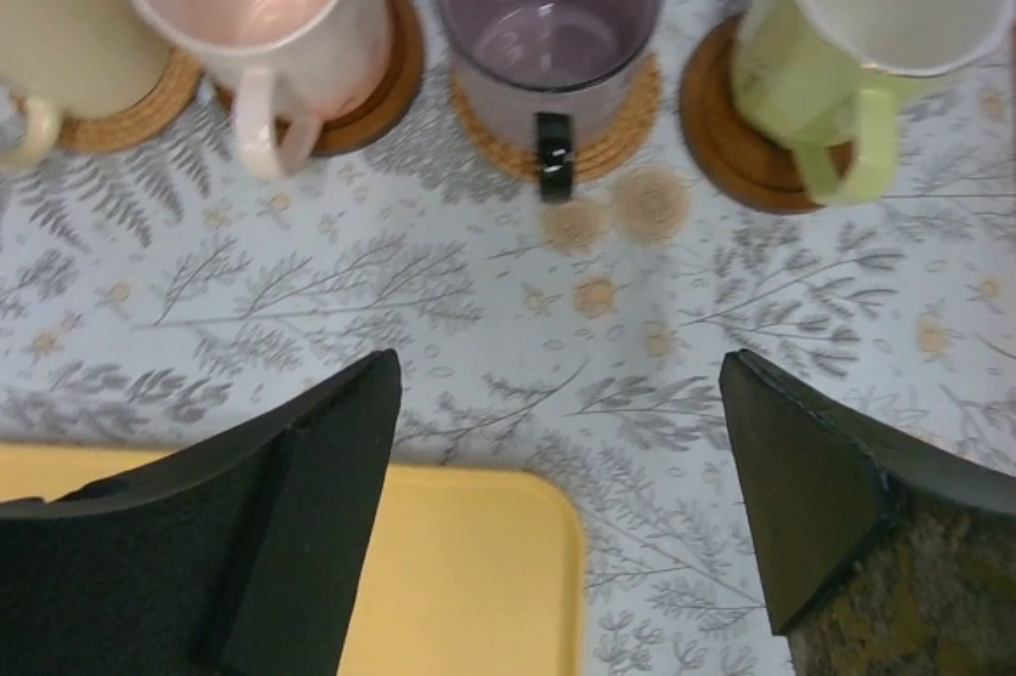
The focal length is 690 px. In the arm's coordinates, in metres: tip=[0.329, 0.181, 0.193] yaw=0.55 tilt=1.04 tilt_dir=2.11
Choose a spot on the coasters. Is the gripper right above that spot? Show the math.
Coasters: at (399, 54)
Spot straight below the gripper: (558, 384)
Offset right in the image ≈ -0.079 m
Offset up in the image ≈ 0.162 m
Image right, in the arm's axes = (cos(yaw), sin(yaw)) = (cos(0.55), sin(0.55)) = (0.853, 0.523)
Image up, in the arm's axes = (-sin(yaw), cos(yaw)) = (-0.523, 0.853)
Move = offset right × image right + offset up × image up = -0.079 × (0.853, 0.523) + 0.162 × (-0.523, 0.853) = (-0.152, 0.097) m
Goal = tip + move = (0.329, 0.181) + (-0.152, 0.097) = (0.177, 0.278) m
Length of the move = √((-0.152)² + 0.097²) = 0.180 m
Lined up (within 0.02 m)? 0.180 ≥ 0.02, so no
